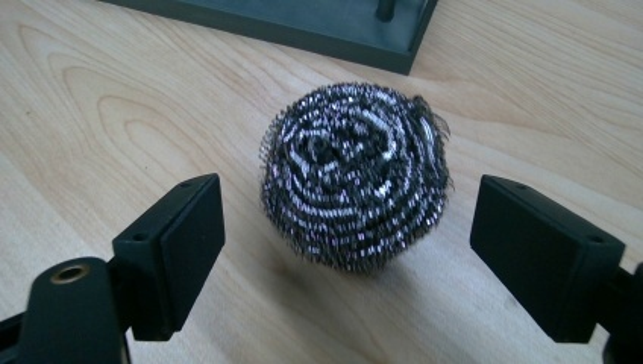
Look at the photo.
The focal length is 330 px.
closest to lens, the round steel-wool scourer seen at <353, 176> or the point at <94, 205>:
the round steel-wool scourer seen at <353, 176>
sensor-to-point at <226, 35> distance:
7.1 in
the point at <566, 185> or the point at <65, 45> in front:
the point at <566, 185>
